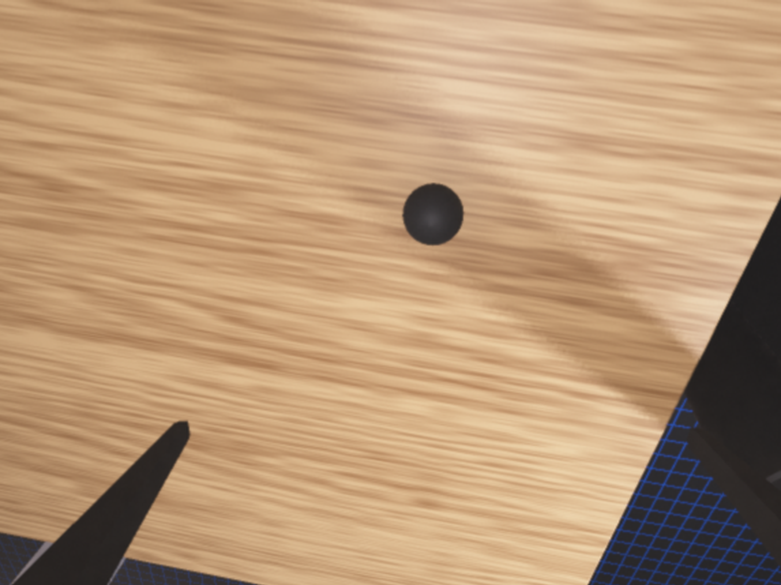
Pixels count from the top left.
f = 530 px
The end effector reaches point x=442, y=68 with its fingertips after moving 16mm right, 78mm up and 239mm forward.
The distance between the camera and the ball comes out to 307mm.
